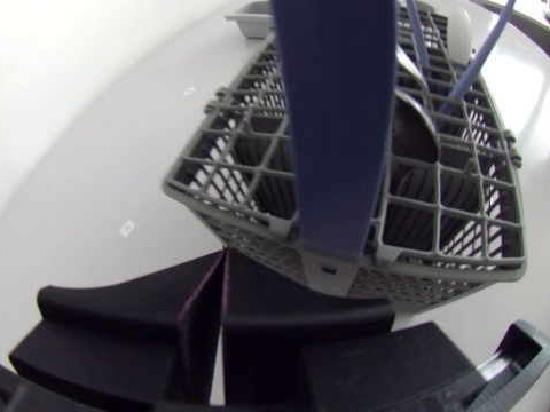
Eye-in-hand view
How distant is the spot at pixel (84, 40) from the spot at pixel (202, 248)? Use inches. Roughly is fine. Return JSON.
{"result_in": 21}
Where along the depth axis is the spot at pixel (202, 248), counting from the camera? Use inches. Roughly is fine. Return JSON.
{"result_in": 9}
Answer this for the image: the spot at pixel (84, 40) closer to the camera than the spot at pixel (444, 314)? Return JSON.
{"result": false}
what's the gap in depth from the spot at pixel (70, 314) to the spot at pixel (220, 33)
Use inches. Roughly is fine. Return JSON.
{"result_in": 17}
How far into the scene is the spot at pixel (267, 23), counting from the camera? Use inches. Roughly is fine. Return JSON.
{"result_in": 14}
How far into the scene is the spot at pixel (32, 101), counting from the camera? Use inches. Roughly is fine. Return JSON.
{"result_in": 13}
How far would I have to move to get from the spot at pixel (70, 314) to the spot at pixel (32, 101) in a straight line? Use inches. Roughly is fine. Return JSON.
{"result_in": 23}
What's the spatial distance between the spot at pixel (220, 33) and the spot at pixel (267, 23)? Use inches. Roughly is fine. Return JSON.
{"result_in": 7}
